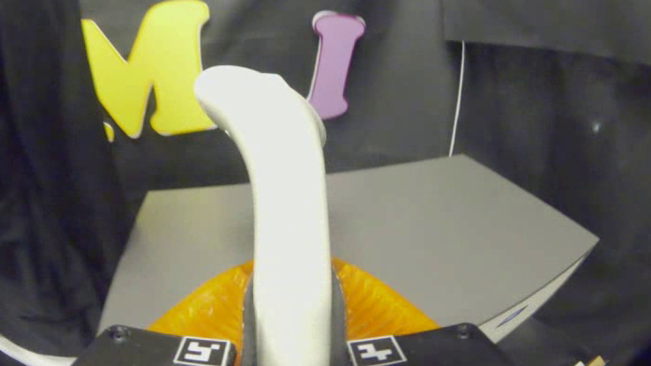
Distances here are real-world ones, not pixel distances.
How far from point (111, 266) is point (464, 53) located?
93.0cm

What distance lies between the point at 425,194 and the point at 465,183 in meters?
0.085

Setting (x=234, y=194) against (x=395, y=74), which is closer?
(x=234, y=194)

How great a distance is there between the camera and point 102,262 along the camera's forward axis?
22.1 cm

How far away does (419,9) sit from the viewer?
65.5cm

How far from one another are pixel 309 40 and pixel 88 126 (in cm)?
56.8

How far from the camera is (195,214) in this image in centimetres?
34.3

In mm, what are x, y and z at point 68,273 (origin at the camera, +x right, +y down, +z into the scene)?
(-216, 103, 177)

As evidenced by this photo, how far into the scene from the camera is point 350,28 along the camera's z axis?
2.153ft

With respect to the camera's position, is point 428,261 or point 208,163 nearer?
point 428,261

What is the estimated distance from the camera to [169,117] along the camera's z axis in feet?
1.791

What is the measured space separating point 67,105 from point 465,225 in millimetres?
426

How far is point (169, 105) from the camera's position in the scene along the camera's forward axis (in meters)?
0.534

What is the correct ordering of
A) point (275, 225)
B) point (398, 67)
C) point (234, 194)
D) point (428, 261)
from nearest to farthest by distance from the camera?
1. point (275, 225)
2. point (428, 261)
3. point (234, 194)
4. point (398, 67)

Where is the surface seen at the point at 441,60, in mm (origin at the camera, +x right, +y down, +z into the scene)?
(335, -379, 733)

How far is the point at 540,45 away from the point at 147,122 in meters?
0.858

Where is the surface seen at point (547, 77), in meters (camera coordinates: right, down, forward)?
(0.524, -0.247, 0.505)

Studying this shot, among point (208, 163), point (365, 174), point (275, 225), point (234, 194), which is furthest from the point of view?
point (208, 163)

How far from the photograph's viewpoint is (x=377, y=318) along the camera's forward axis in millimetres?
98

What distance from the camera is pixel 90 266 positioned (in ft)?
0.664

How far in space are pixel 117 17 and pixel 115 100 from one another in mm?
207

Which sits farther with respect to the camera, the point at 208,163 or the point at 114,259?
the point at 208,163

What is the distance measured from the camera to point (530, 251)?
0.268 meters
